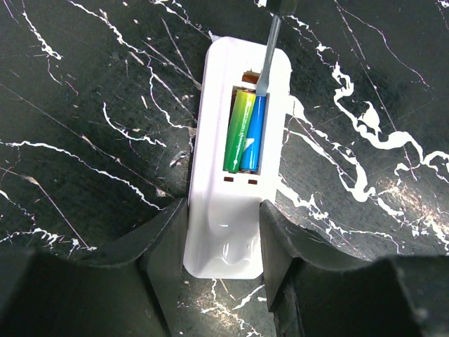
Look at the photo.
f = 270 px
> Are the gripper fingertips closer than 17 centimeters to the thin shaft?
yes
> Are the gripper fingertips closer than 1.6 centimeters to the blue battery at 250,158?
no
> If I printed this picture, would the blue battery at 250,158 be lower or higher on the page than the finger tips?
higher
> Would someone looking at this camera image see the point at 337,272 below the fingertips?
yes
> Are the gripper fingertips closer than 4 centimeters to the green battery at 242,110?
no
